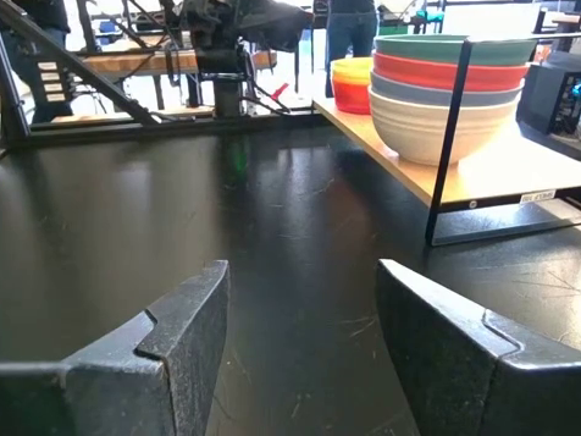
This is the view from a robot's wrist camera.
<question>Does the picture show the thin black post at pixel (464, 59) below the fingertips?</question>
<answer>No.</answer>
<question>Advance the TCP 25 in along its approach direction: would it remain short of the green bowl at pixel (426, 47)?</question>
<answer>No.</answer>
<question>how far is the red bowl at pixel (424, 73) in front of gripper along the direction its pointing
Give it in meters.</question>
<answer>0.290 m ahead.</answer>
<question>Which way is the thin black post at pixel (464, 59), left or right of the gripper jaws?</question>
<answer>From what I can see, right.</answer>
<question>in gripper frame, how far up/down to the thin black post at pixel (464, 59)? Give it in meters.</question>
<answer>Go 0.063 m up.</answer>
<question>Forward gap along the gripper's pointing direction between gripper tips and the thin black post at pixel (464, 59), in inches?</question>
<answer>9.2 in ahead.</answer>
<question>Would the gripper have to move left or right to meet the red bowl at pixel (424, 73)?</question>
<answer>Easy: right.</answer>
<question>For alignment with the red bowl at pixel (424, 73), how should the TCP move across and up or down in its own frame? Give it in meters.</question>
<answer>The alignment correction needed for the red bowl at pixel (424, 73) in the tool frame is 0.127 m right and 0.051 m up.</answer>
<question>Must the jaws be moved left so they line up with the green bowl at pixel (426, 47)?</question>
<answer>No.</answer>
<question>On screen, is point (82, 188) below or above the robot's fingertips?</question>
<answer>Point (82, 188) appears above the robot's fingertips in the picture.</answer>
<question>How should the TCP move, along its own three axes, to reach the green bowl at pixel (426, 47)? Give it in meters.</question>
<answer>Move the gripper 0.125 m right, 0.074 m up and 0.287 m forward.</answer>
